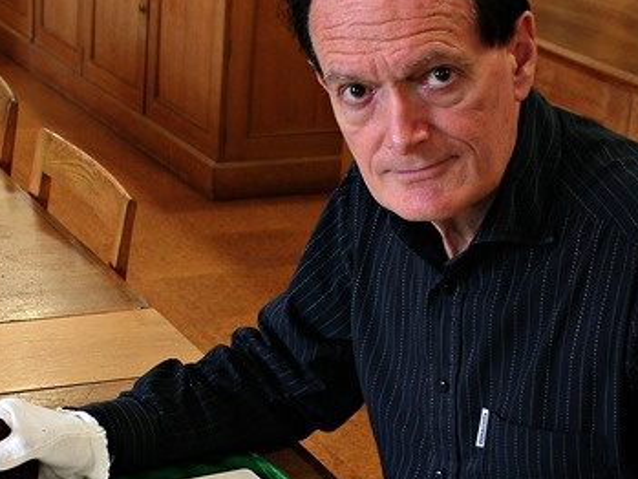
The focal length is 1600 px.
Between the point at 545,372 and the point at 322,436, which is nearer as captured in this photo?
the point at 545,372

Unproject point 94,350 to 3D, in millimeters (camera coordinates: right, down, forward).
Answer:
(-270, 133, 1916)

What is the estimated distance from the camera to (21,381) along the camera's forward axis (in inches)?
71.4

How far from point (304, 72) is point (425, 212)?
354 cm

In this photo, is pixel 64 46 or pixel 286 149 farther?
pixel 64 46

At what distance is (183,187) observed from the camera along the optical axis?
5033 mm

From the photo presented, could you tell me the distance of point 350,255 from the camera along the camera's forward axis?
5.59 feet

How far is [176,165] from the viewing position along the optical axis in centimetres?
514

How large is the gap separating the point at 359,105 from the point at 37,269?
862mm

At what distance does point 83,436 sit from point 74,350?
421 millimetres

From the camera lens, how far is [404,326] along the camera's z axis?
1617 mm

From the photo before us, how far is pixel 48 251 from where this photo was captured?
225 centimetres

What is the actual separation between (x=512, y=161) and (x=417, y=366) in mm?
239

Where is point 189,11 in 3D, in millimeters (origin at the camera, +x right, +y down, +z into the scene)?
(-403, -706, 4972)

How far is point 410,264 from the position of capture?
63.6 inches

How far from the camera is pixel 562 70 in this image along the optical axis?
366 cm

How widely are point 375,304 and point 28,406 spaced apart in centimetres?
38

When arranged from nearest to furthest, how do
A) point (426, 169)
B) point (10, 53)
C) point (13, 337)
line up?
point (426, 169), point (13, 337), point (10, 53)

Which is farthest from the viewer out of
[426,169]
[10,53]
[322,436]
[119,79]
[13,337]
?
[10,53]

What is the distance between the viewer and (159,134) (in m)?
5.23

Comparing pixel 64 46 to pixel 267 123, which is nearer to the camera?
pixel 267 123

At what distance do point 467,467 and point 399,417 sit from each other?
0.40 ft

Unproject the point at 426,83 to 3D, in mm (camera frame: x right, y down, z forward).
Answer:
(94, -137, 1407)
